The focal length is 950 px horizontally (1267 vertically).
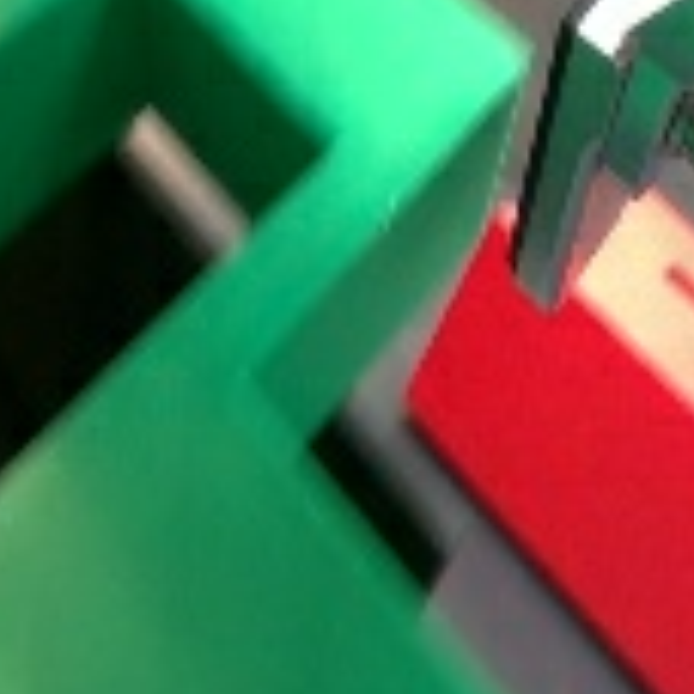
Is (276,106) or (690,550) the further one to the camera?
(690,550)

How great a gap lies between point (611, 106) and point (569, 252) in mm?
21

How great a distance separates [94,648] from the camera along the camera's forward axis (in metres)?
0.093

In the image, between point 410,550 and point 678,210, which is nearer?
point 410,550

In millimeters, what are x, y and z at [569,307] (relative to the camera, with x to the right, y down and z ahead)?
(57, -8, 249)

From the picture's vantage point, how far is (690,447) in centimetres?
23.9

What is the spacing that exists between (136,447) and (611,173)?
61 millimetres

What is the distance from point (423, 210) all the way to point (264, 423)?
34mm

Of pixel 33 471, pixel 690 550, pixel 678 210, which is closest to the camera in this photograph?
pixel 33 471

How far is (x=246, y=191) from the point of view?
0.468 ft

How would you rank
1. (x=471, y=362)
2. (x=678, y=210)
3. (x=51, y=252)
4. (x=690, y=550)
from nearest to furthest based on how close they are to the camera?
(x=51, y=252)
(x=690, y=550)
(x=471, y=362)
(x=678, y=210)

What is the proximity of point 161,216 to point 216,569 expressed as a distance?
0.206 ft

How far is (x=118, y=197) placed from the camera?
0.153 metres

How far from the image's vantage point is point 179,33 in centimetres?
13.6

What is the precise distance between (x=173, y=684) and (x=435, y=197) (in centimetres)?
5.9

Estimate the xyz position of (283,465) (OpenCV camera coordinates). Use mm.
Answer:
(-7, 9, 103)

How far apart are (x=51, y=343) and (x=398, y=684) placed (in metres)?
0.091

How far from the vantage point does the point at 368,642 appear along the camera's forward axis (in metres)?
0.097

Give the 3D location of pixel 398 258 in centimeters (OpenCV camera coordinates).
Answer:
(0.7, -0.9, 12.7)

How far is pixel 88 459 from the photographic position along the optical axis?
3.98 inches

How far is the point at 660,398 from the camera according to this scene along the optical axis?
0.241 metres

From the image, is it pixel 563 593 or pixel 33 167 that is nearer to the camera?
pixel 33 167

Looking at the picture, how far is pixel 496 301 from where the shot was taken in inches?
10.15
